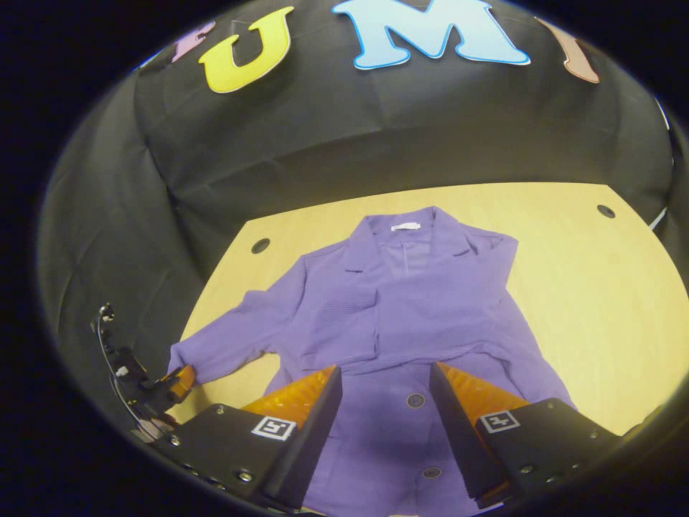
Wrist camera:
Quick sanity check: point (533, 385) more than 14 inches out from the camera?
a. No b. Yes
a

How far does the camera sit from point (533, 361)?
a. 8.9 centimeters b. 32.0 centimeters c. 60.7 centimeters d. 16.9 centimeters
d

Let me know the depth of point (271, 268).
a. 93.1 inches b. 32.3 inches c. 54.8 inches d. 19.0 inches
d

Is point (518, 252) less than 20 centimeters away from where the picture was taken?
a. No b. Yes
a

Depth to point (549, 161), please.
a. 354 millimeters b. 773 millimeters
a

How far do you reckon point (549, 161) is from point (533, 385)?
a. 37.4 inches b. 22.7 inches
b

